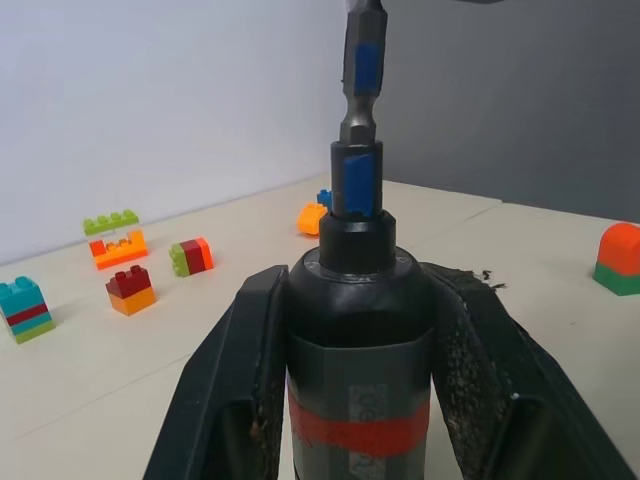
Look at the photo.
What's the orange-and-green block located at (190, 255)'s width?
Approximately 4.2 centimeters.
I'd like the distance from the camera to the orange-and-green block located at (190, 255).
It's 43.9 centimeters away.
